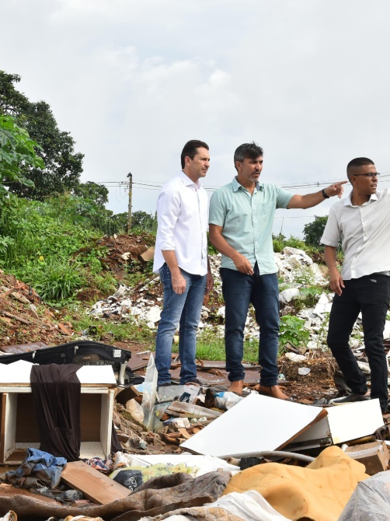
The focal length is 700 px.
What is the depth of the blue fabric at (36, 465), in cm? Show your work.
Edges: (7, 471), (55, 487)
Actual span ~ 27.2 cm
Apparent span = sqrt((55 - 7)**2 + (487 - 471)**2) = 51 px
Distance from the camera = focal length * actual span / apparent span = 700 * 27.2 / 51 = 373.3 cm
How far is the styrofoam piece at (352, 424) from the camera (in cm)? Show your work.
Edges: (329, 426), (382, 414)
Actual span ~ 32.2 cm
Apparent span = sqrt((382 - 329)**2 + (426 - 414)**2) = 54 px
Distance from the camera = focal length * actual span / apparent span = 700 * 32.2 / 54 = 417.4 cm
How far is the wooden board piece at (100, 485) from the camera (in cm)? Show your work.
Edges: (66, 463), (124, 498)
Actual span ~ 33.6 cm
Apparent span = sqrt((124 - 66)**2 + (498 - 463)**2) = 68 px
Distance from the camera = focal length * actual span / apparent span = 700 * 33.6 / 68 = 345.9 cm
